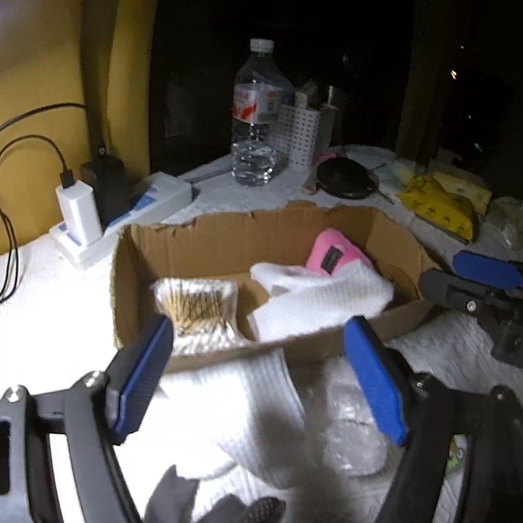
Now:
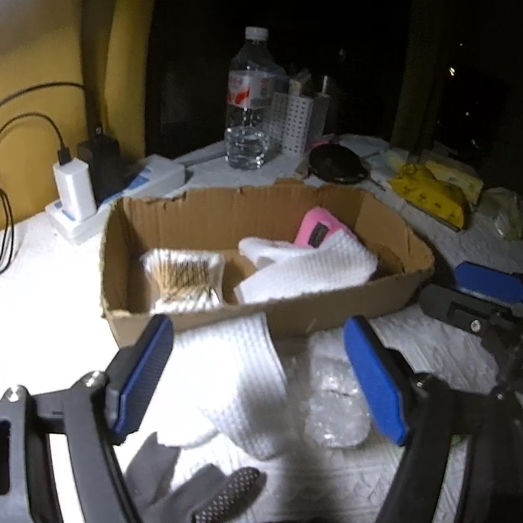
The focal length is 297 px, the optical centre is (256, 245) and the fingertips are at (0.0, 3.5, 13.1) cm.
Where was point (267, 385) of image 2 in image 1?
[284, 415]
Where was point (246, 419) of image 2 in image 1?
[263, 448]
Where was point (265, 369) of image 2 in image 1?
[281, 399]
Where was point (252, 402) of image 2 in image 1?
[269, 431]
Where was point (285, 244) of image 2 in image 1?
[298, 269]
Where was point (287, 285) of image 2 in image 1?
[302, 313]
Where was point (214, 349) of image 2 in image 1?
[232, 386]
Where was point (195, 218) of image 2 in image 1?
[205, 243]
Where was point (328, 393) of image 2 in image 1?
[345, 423]
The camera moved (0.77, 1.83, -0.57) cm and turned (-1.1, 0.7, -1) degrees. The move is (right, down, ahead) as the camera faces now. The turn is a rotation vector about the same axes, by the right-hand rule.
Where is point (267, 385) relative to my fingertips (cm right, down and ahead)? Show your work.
In image 1: (284, 415)
Lens distortion: too large to triangulate
Depth by eye ~ 16.1 cm
Right of the camera ~ 0.6 cm
Down from the camera ~ 8.3 cm
Offset = (right, down, depth) - fingertips = (0.6, 8.3, 16.1) - (0.0, 3.5, 13.1) = (0.6, 4.8, 3.0) cm
Between the fingers? no
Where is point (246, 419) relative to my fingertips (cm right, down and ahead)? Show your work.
In image 1: (263, 448)
Lens distortion: too large to triangulate
Depth by eye ~ 15.4 cm
Right of the camera ~ -0.6 cm
Down from the camera ~ 10.3 cm
Offset = (right, down, depth) - fingertips = (-0.6, 10.3, 15.4) - (0.0, 3.5, 13.1) = (-0.6, 6.8, 2.3) cm
Between the fingers? no
